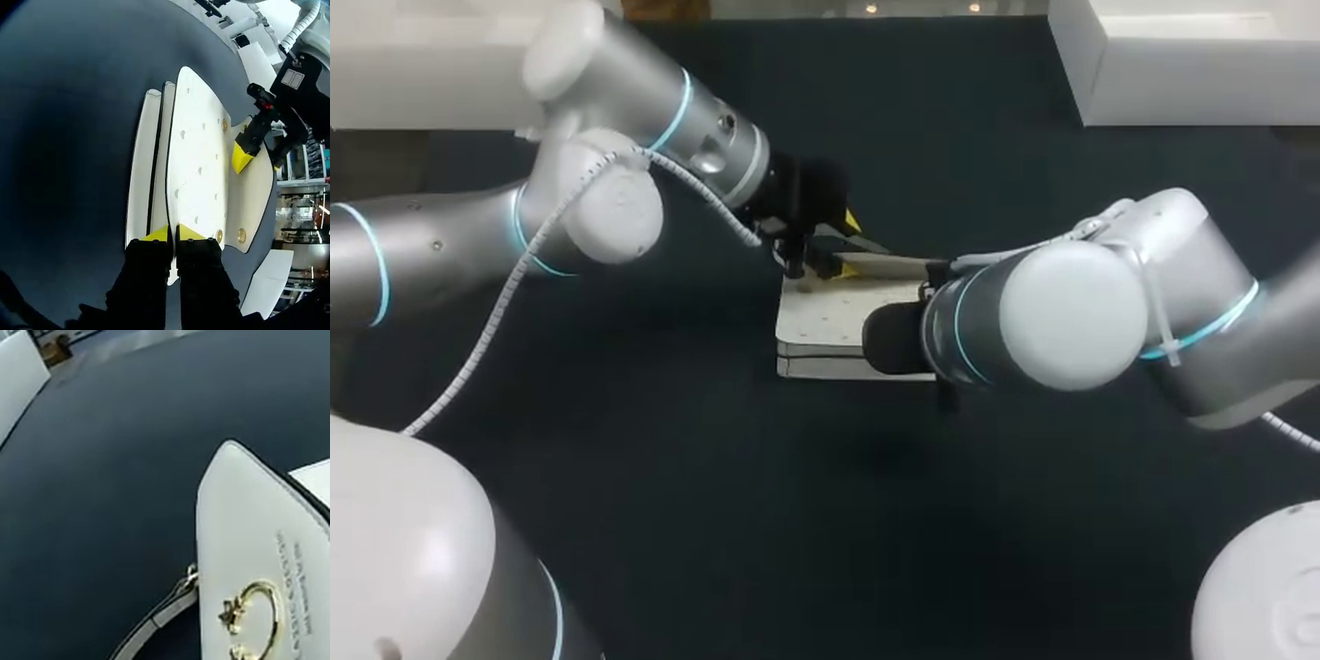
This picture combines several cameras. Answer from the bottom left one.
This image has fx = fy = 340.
Where along the depth axis is the strap at pixel (134, 645), counting from the camera, in centimeters? No need to be exact.
Answer:
About 18 cm
What's the z-distance of point (26, 445) from the camera, in centimeters? No need to be exact.
Answer:
About 49 cm
Tell me how far it is between the strap at pixel (134, 645) and point (147, 592). (in centimeters) No need to be exact.
Answer:
About 4 cm
Give me the depth of point (147, 592). (in centimeters) No need to be exact.
Answer:
About 21 cm
how much behind point (265, 428) is point (4, 350)
(in centimeters) No need to be exact.
Answer:
About 30 cm
